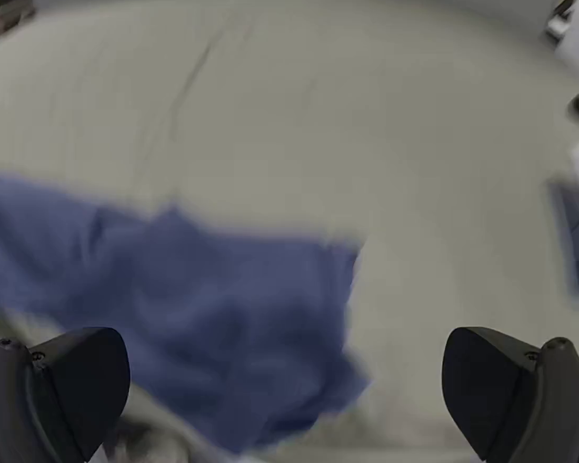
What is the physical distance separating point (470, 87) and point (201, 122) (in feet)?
1.369

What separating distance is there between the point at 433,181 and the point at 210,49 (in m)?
0.398

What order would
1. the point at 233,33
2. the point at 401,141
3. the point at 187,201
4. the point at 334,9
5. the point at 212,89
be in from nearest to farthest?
the point at 187,201 → the point at 401,141 → the point at 212,89 → the point at 233,33 → the point at 334,9

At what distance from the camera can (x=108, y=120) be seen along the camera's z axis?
316 mm

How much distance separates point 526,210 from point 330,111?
0.821 feet

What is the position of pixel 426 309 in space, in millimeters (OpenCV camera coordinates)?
(101, 60, 206)

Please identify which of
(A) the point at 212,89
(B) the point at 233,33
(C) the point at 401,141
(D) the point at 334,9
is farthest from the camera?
(D) the point at 334,9

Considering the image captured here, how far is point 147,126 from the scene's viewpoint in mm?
309

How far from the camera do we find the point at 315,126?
31.1cm

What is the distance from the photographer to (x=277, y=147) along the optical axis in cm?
29.2

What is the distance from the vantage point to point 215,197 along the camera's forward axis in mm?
258

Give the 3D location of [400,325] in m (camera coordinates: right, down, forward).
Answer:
(0.079, 0.069, 0.201)

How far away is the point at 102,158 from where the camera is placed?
281mm

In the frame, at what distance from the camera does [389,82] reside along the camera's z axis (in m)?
0.372

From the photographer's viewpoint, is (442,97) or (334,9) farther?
(334,9)

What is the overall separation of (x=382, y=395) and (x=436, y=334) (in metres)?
0.058

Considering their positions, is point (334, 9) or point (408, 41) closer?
point (408, 41)

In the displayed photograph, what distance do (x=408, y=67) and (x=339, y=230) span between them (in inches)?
13.32

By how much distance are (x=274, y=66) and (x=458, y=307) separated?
379 mm

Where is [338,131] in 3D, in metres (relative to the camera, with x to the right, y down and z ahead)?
(0.053, -0.107, 0.307)

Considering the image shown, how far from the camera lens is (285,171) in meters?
0.275

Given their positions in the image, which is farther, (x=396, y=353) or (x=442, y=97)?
(x=442, y=97)

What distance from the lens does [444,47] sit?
48.6cm
